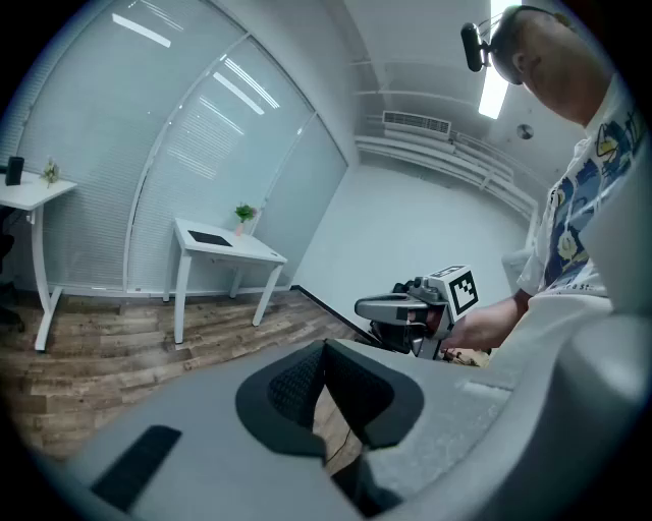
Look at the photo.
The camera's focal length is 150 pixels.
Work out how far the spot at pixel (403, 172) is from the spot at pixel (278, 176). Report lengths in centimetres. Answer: 211.5
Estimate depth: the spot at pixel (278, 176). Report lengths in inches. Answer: 62.3
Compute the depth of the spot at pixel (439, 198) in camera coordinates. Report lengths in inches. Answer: 80.6
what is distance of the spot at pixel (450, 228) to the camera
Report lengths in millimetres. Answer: 1958
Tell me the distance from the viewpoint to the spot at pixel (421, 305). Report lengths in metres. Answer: 0.173
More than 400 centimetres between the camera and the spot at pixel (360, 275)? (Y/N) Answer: N
